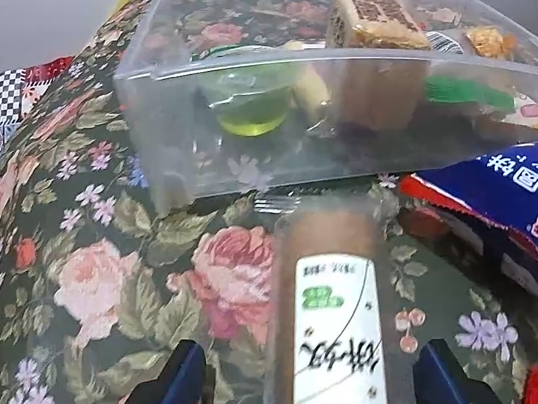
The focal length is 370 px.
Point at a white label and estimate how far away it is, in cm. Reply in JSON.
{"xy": [338, 342], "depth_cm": 10.1}
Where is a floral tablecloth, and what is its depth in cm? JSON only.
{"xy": [86, 282], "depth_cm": 14.4}
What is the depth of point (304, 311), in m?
0.107
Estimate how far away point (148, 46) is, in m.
0.135
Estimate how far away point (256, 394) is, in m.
0.124
